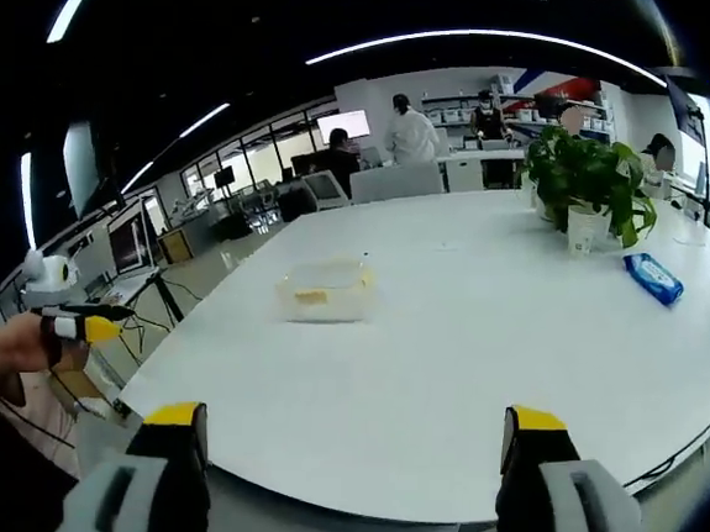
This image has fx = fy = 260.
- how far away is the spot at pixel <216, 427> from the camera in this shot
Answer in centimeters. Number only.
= 29
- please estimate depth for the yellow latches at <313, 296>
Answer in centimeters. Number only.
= 45
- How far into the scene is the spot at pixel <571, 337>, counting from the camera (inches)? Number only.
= 11
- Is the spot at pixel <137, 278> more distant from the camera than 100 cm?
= nope
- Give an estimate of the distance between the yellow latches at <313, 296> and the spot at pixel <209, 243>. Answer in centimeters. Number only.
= 513
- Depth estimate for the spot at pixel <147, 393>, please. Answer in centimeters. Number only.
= 37
